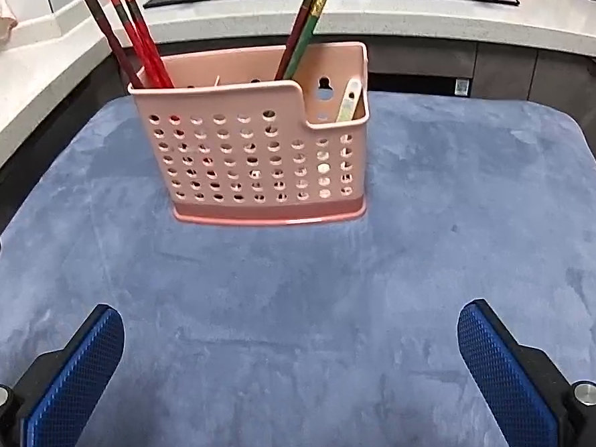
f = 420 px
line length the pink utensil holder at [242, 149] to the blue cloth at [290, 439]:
218 mm.
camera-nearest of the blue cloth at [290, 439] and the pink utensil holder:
The blue cloth.
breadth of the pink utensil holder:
177 mm.
